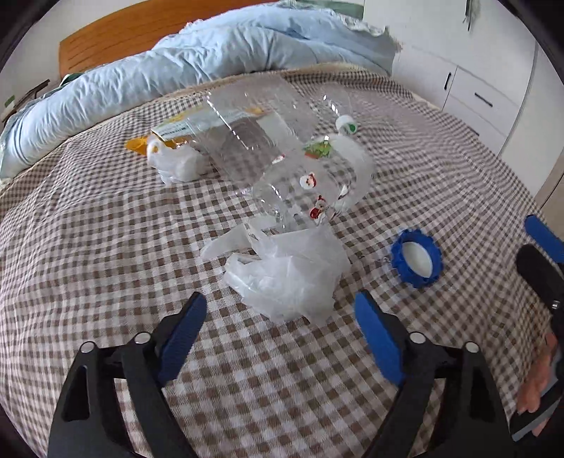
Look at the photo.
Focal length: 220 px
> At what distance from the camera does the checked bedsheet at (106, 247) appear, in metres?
0.152 m or so.
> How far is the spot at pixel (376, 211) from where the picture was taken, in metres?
Close to 0.203 m.
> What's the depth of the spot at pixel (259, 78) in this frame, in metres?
0.192 m or so.
